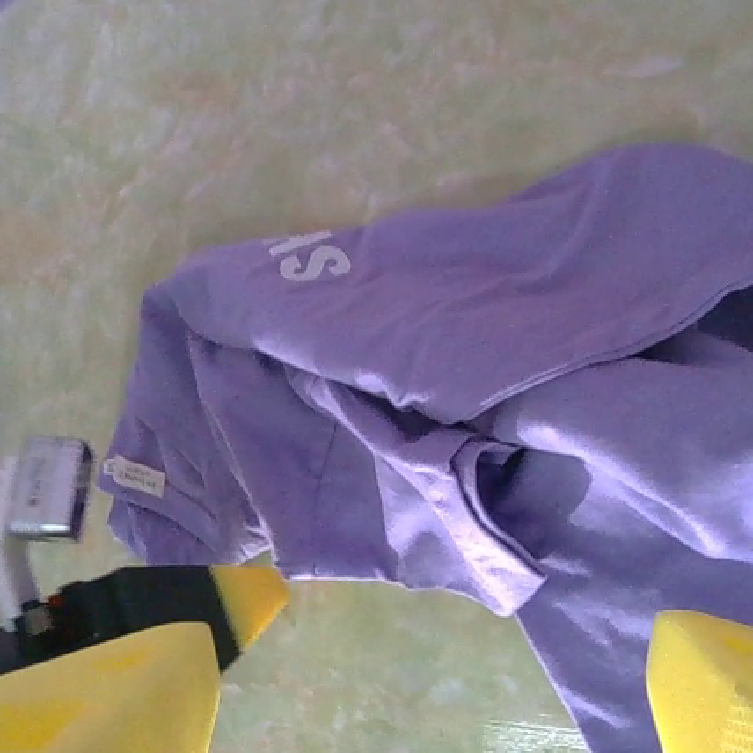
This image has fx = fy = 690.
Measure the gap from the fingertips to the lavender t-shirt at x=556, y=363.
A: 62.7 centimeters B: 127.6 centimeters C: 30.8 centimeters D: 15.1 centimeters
D: 15.1 centimeters
